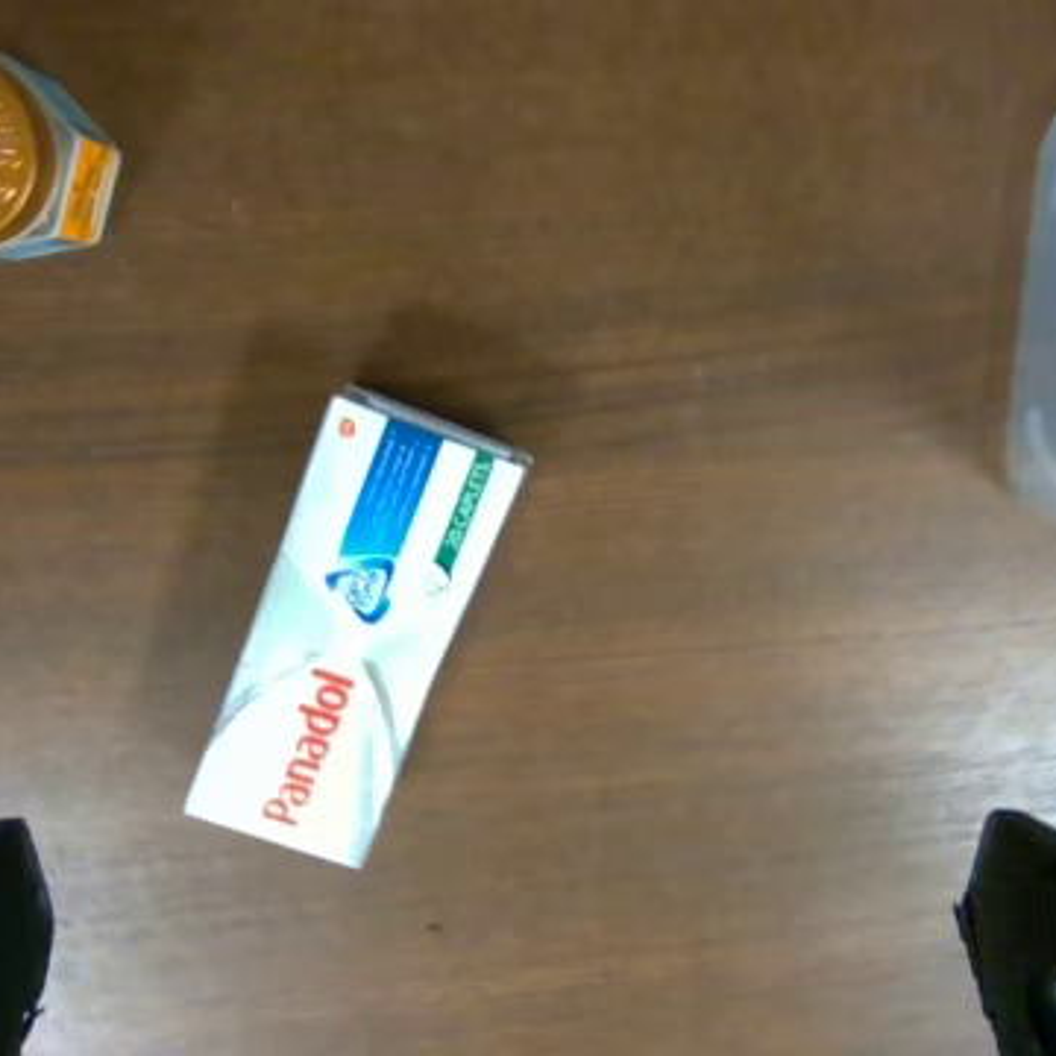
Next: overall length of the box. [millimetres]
At full length, the box measures close to 122 millimetres.
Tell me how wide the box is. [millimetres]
A gripper closing on the box needs an opening of about 48 millimetres.
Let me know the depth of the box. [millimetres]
The box has a depth from the camera of 241 millimetres.
